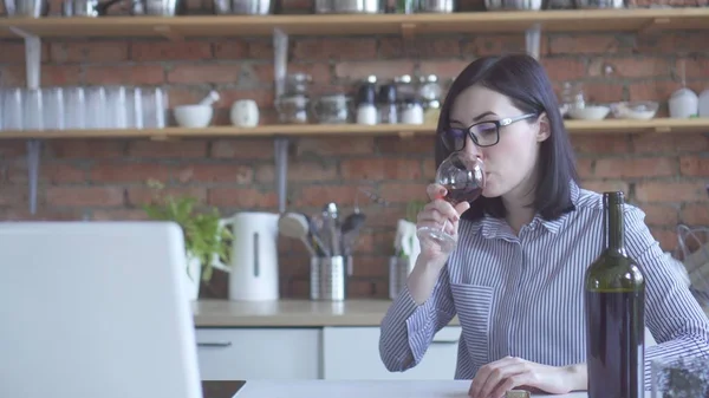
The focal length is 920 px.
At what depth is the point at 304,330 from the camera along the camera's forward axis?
8.86ft

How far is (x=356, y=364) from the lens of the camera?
269 cm

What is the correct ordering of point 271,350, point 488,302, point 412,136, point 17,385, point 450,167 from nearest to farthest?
point 17,385 → point 450,167 → point 488,302 → point 271,350 → point 412,136

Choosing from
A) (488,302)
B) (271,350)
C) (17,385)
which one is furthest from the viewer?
(271,350)

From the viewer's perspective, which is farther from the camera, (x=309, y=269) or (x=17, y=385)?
(x=309, y=269)

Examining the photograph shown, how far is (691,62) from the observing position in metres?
3.17

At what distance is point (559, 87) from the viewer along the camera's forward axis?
3191 millimetres

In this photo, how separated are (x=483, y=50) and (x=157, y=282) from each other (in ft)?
8.36

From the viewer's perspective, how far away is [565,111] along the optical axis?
10.1ft

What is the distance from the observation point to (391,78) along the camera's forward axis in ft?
10.6

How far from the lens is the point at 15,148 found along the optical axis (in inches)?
130

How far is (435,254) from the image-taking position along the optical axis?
1611mm

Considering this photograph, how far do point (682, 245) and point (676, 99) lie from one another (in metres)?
0.49

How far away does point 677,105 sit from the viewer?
3049 millimetres

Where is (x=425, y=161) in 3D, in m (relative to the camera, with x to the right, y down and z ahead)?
(0.25, -0.13, 3.22)

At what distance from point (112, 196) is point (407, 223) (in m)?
1.07

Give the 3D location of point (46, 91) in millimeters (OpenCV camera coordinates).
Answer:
(-1031, -360, 3098)

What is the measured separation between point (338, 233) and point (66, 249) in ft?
7.37

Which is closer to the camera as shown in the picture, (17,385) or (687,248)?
(17,385)

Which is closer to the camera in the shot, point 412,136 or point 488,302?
point 488,302

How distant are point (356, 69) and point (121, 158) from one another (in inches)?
35.3

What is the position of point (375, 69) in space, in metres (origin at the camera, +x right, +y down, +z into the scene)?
(0.07, -0.45, 3.23)

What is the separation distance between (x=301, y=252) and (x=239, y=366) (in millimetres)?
640
